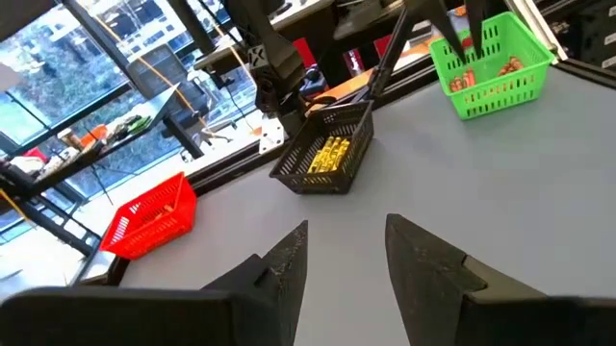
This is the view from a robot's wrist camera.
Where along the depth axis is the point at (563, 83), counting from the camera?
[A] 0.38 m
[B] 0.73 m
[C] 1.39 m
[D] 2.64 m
A
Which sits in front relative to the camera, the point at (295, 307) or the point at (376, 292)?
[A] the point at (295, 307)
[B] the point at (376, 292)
A
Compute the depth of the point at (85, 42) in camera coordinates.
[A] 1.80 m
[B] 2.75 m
B
